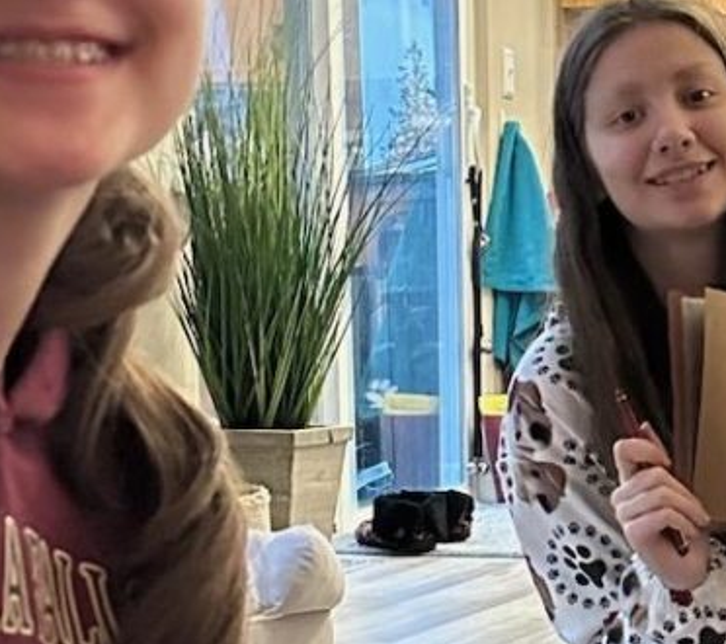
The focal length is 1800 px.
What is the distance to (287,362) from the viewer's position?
3.01 metres

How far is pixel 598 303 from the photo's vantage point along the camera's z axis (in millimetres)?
1733

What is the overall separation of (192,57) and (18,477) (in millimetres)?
181

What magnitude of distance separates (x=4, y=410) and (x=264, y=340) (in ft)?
7.40

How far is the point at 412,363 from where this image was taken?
15.4 feet

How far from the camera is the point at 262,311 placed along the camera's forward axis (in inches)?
117

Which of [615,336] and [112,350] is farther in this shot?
[615,336]

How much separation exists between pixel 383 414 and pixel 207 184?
1.67 metres

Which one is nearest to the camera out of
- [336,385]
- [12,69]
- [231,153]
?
[12,69]

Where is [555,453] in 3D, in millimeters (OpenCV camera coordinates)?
(187, 128, 1740)

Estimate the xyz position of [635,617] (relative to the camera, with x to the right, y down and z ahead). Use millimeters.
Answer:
(257, 281, 1686)

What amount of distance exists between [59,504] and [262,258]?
221cm

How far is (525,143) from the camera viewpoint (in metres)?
4.61

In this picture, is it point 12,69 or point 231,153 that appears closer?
point 12,69

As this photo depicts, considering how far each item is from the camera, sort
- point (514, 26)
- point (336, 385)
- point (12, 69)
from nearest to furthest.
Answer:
point (12, 69)
point (336, 385)
point (514, 26)

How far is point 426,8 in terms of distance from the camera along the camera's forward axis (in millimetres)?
4697

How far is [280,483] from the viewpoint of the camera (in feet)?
9.77

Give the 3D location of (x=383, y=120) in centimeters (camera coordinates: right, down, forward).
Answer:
(5, -50, 452)

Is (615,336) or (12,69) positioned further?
(615,336)

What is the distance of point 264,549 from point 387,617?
0.57 m

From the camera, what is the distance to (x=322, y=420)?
403 cm

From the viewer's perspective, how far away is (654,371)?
5.72ft

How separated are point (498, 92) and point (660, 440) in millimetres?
3247
